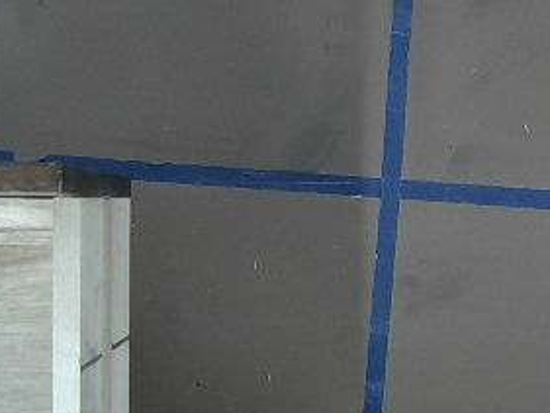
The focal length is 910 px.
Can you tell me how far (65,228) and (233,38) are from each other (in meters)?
0.179

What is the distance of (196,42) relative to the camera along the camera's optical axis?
0.460m

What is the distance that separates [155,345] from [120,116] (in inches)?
4.62

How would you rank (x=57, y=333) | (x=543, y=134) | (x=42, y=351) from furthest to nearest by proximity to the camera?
(x=543, y=134)
(x=42, y=351)
(x=57, y=333)

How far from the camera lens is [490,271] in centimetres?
45.3

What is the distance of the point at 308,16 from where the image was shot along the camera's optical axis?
0.453m

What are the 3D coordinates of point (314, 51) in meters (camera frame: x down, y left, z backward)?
(-0.076, -0.020, -0.454)

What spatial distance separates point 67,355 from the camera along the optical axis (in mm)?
309

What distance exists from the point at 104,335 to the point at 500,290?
0.702 ft

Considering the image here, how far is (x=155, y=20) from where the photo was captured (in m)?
0.461

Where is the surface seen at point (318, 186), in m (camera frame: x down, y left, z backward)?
(-0.010, -0.022, -0.459)

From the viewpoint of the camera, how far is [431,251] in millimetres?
456

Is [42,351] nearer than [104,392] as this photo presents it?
No

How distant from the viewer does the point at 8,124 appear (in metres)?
0.473

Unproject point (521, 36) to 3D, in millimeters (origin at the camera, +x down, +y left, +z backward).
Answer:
(-84, -121, -442)

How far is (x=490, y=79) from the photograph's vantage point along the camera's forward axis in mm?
445

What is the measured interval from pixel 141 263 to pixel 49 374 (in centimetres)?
11.8

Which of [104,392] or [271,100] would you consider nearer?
[104,392]

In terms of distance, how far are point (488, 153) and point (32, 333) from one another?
0.756 feet

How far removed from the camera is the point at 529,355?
0.455 meters

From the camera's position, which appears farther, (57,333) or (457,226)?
(457,226)

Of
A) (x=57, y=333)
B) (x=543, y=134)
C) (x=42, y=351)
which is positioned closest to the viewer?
(x=57, y=333)

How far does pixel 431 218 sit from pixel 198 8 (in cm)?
15.4
